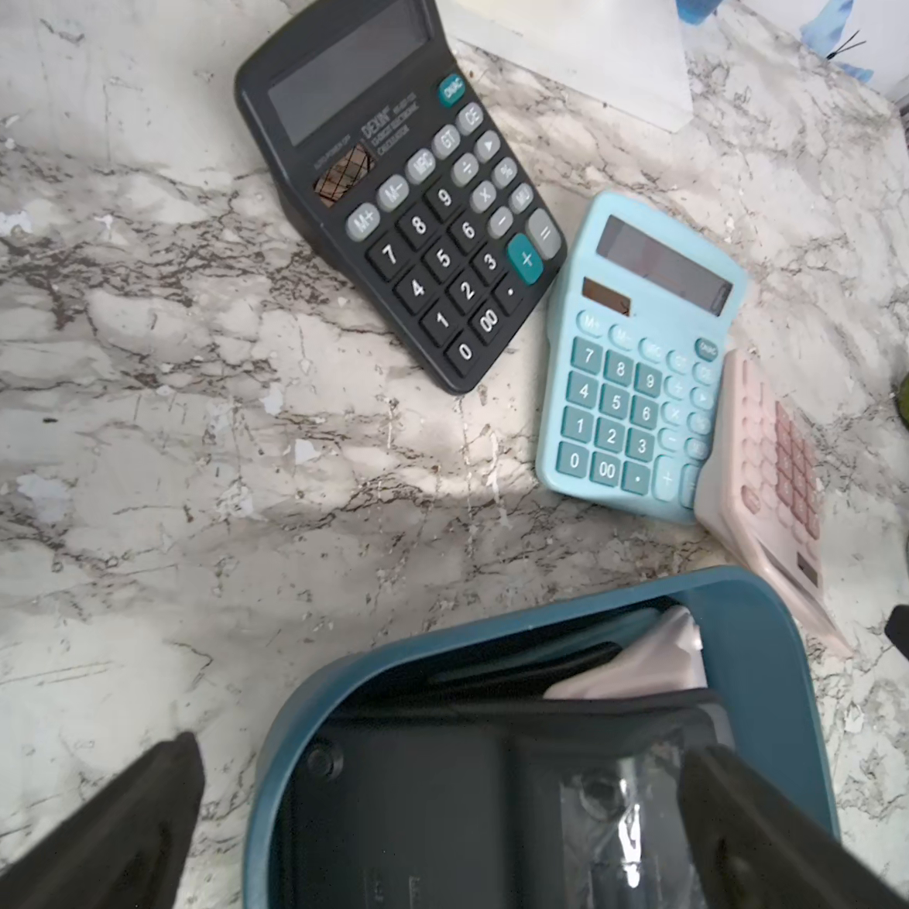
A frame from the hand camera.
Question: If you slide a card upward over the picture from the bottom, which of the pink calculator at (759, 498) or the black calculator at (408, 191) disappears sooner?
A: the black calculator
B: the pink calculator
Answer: B

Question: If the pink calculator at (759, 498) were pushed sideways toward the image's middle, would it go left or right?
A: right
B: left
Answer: B

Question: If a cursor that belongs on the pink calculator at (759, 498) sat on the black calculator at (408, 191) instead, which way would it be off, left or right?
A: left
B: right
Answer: A

